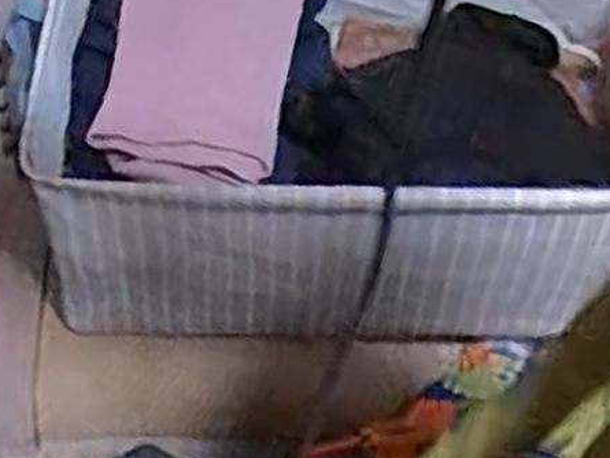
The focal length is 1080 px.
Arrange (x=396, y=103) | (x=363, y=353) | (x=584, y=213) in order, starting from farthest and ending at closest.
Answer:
(x=363, y=353)
(x=396, y=103)
(x=584, y=213)

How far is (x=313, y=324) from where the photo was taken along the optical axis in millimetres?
802

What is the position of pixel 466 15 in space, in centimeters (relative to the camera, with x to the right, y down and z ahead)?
(13.1, -17.3, 88.1)

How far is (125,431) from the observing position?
0.843 meters

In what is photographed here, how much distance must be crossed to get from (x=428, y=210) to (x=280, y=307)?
0.155 metres

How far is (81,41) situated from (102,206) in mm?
194

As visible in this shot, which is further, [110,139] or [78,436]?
[78,436]

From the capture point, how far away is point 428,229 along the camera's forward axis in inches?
27.65

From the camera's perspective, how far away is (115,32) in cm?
81.4

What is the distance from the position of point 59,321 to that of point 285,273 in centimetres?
21.2

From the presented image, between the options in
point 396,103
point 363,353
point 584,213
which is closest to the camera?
point 584,213

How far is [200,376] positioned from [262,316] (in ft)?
0.271

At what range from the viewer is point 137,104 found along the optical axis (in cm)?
77.3

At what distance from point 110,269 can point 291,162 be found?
15.6cm

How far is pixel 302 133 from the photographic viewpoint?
31.22 inches

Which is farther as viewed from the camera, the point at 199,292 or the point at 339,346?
the point at 339,346

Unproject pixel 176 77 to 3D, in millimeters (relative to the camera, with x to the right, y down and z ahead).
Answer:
(-95, -112, 789)

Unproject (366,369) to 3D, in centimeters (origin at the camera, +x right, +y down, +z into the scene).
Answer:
(4.7, 10.8, 84.2)

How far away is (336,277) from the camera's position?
0.740 metres

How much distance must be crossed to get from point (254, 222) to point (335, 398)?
20.7cm

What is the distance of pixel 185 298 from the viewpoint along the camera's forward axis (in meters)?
0.761

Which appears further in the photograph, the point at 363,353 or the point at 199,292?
the point at 363,353

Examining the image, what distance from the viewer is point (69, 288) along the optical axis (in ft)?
2.547
